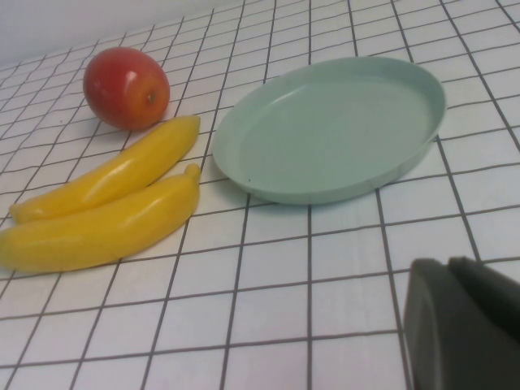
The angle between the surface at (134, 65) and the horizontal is 48°.
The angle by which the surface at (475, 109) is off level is 0°.
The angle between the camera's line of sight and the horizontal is 39°.
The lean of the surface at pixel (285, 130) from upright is 89°.
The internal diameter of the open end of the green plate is 17 cm.
